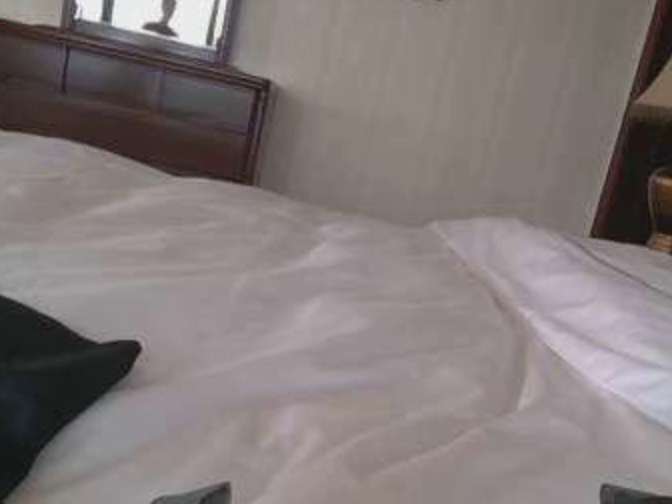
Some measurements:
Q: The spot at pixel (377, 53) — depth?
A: The depth of the spot at pixel (377, 53) is 354.1 centimeters.
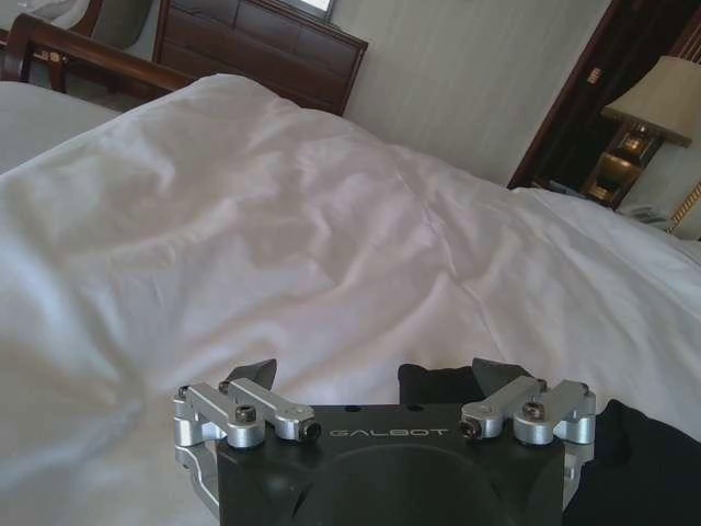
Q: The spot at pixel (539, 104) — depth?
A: The depth of the spot at pixel (539, 104) is 333.0 centimeters.
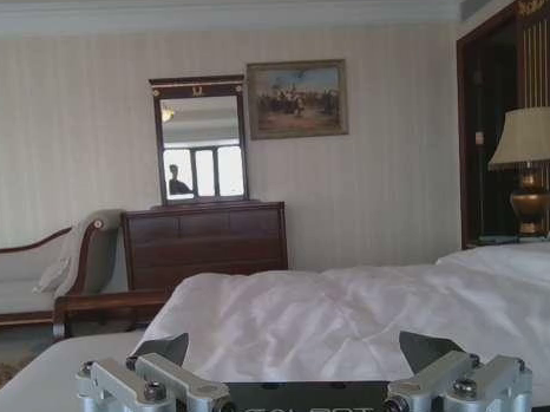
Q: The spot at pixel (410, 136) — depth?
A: The depth of the spot at pixel (410, 136) is 395.5 centimeters.
